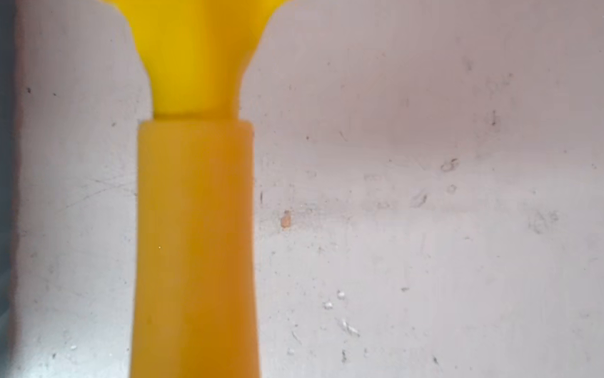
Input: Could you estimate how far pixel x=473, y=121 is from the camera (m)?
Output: 0.197 m
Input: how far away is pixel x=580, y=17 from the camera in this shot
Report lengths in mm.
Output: 199 mm
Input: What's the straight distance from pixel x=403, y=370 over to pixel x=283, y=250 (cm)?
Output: 6.6 cm
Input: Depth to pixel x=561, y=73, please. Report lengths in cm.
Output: 20.0 cm
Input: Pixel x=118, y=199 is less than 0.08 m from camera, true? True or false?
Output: False
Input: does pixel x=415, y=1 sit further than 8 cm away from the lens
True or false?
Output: True
